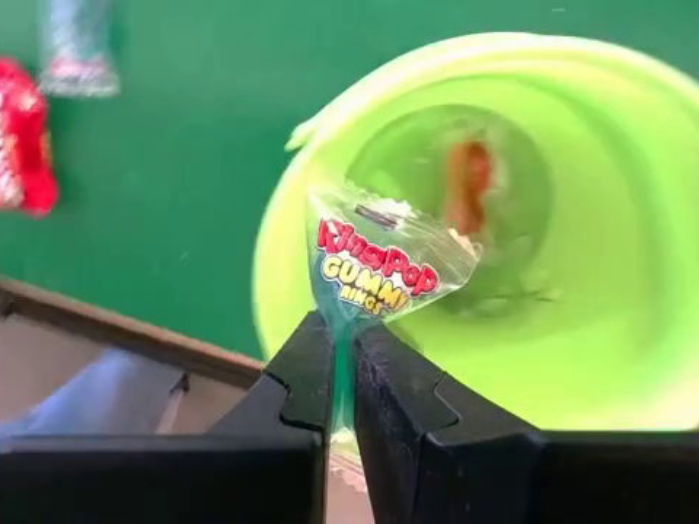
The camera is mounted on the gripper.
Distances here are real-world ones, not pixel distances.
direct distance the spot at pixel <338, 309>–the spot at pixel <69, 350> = 27 cm
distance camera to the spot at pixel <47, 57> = 22 cm
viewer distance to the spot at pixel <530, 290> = 25 cm
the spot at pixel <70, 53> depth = 22 cm
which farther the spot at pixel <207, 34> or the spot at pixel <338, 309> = the spot at pixel <207, 34>
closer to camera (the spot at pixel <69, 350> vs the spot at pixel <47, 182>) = the spot at pixel <47, 182>
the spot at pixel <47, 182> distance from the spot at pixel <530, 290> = 26 cm
